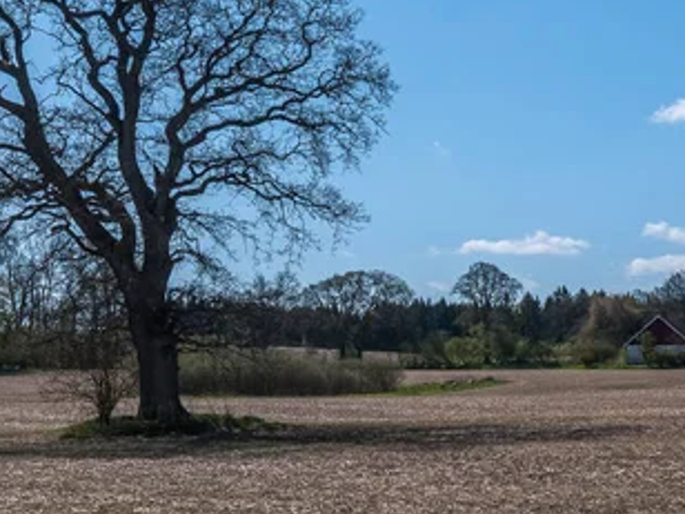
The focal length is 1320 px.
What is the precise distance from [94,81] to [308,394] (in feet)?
123

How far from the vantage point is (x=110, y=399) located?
33.8 meters

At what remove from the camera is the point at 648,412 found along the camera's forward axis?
133 feet

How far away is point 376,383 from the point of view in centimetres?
7328

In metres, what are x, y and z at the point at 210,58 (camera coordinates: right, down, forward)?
(-3.29, -4.93, 32.97)

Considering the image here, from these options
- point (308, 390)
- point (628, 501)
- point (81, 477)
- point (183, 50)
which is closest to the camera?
point (628, 501)

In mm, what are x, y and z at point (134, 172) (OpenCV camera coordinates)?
(-5086, -2074, 32602)

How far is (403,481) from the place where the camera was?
19.9 metres

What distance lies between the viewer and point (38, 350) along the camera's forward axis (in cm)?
3448

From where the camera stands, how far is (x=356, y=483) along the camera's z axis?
19694mm

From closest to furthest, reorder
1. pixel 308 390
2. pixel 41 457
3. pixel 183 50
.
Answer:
pixel 41 457, pixel 183 50, pixel 308 390

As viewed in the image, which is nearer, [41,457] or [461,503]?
[461,503]

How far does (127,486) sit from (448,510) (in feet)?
19.5

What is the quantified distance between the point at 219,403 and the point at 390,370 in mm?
20494

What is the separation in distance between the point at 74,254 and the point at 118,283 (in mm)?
1361

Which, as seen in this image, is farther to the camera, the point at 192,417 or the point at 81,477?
the point at 192,417

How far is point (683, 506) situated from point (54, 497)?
27.9ft

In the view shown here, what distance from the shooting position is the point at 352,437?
31673 millimetres

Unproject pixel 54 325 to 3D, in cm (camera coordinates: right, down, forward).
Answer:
(-710, 170, 3305)

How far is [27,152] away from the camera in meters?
32.2

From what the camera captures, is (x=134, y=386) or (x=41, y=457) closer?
(x=41, y=457)

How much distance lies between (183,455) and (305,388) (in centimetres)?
4193

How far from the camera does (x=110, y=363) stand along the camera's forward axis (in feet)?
111
